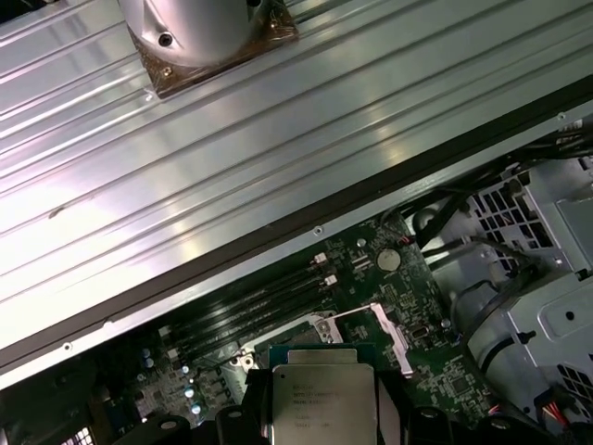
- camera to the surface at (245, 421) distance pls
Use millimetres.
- Roughly 103 millimetres.
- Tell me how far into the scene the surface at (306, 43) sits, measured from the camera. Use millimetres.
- Roughly 382 millimetres.
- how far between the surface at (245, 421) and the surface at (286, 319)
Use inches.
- Roughly 8.7 inches.
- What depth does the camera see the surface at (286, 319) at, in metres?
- Roughly 0.323 metres.
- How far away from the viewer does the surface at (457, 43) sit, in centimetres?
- Roughly 37.8 centimetres.
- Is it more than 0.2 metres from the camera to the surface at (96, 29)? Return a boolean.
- True
